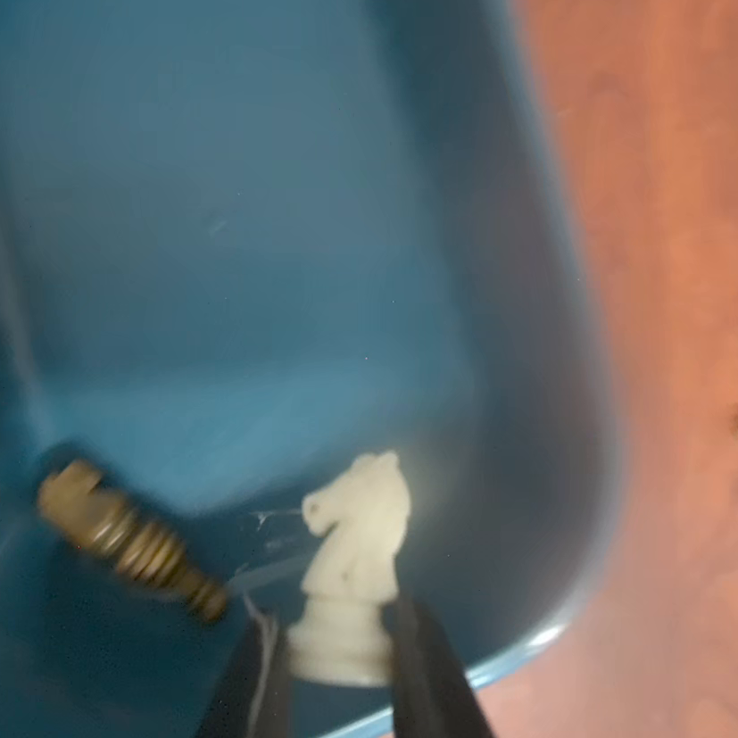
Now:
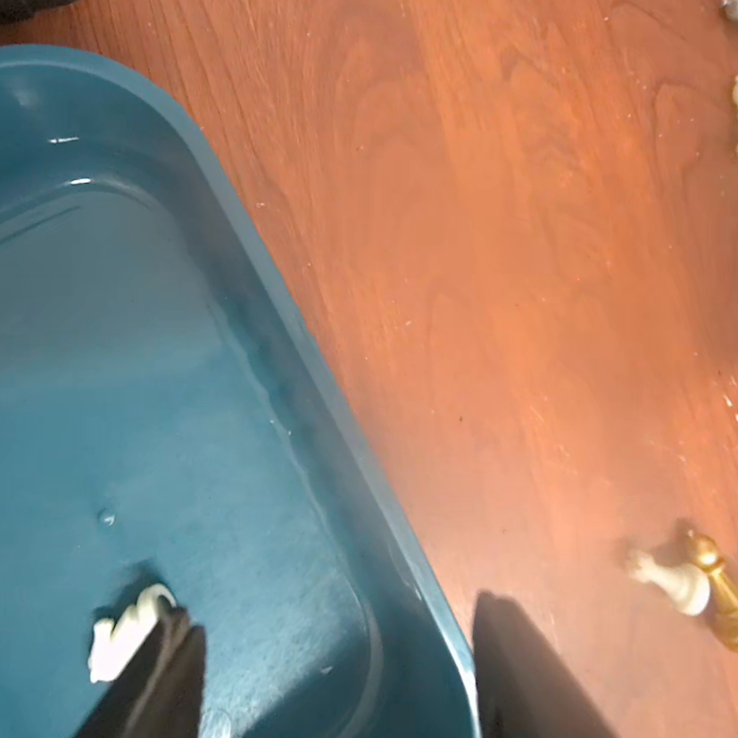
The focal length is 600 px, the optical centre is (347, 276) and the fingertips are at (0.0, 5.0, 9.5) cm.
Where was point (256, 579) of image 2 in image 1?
[357, 331]
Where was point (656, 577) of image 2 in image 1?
out of view
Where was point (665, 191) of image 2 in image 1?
out of view
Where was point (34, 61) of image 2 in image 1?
out of view
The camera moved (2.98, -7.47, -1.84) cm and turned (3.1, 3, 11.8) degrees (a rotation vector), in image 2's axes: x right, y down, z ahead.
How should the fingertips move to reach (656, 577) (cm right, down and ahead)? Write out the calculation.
Match in image 1: out of view, so can't triangulate
Depth ≈ 24.7 cm
Right of the camera ≈ 12.8 cm
Down from the camera ≈ 11.6 cm
Offset = (right, down, depth) - fingertips = (12.8, 11.6, 24.7) - (0.0, 5.0, 9.5) = (12.8, 6.6, 15.2) cm
If I closed now, would that point be between the fingertips? no
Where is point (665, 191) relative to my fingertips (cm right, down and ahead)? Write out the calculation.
Match in image 1: out of view, so can't triangulate
Depth ≈ 26.9 cm
Right of the camera ≈ 14.3 cm
Down from the camera ≈ -3.6 cm
Offset = (right, down, depth) - fingertips = (14.3, -3.6, 26.9) - (0.0, 5.0, 9.5) = (14.3, -8.6, 17.4) cm
If I closed now, would that point be between the fingertips? no
